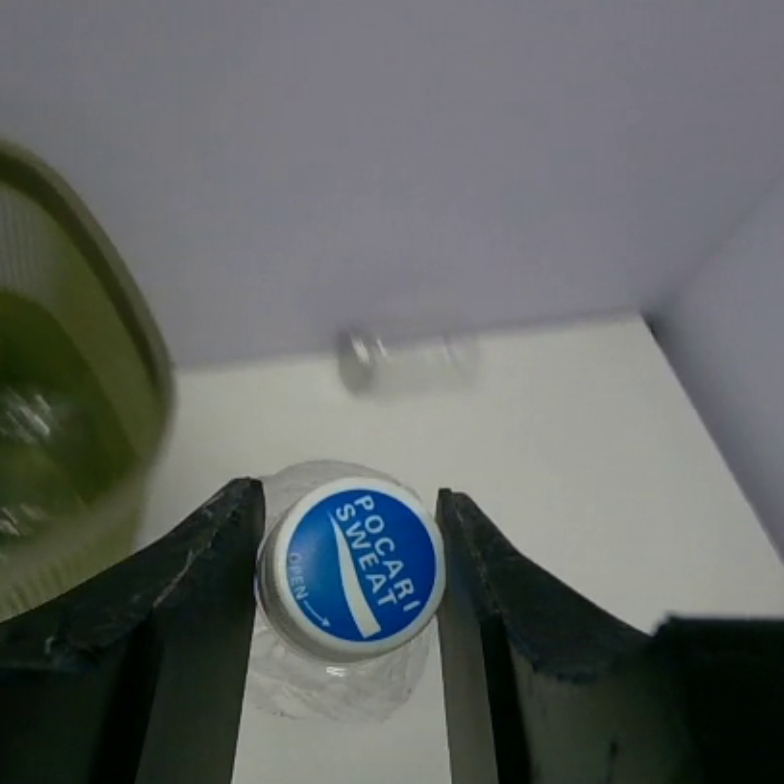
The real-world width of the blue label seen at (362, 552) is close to 0.024 meters.
